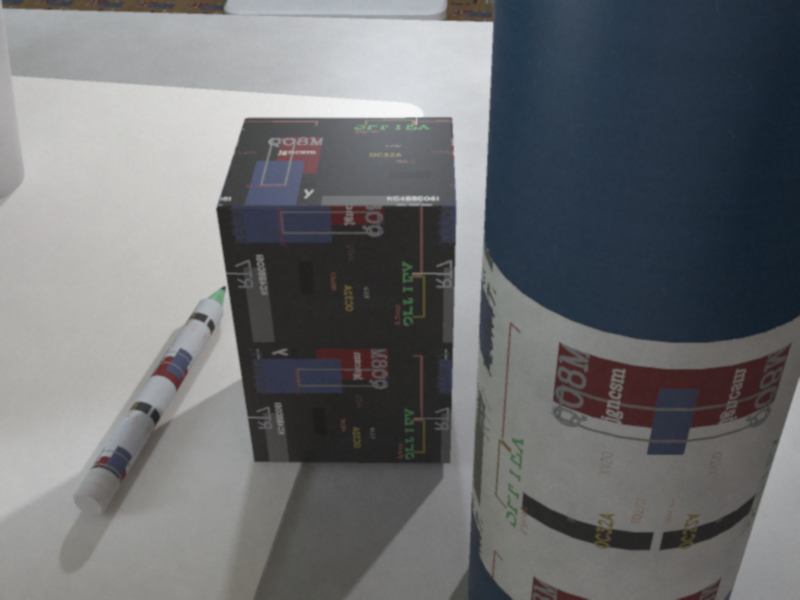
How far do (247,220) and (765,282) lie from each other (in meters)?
0.175

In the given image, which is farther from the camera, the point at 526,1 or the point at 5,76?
the point at 5,76

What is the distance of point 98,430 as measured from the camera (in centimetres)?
41.6

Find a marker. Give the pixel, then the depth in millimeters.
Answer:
[148, 407], 409 millimeters

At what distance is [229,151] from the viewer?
60.7 cm

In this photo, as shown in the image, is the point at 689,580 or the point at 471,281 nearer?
the point at 689,580

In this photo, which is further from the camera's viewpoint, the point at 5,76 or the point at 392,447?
the point at 5,76

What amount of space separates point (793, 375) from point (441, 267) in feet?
0.421

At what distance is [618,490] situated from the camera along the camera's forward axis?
0.253 meters

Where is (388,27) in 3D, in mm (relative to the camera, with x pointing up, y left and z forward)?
(213, 9, 768)

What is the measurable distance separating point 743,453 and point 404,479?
6.76 inches

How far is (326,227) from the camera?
0.329 m

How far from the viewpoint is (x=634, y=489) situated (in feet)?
0.825

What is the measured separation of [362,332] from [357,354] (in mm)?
11

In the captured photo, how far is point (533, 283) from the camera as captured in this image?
0.232 m

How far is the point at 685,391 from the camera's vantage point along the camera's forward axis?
23.0 centimetres

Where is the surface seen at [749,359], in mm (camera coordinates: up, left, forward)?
(-14, -81, 228)

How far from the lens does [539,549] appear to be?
0.920ft
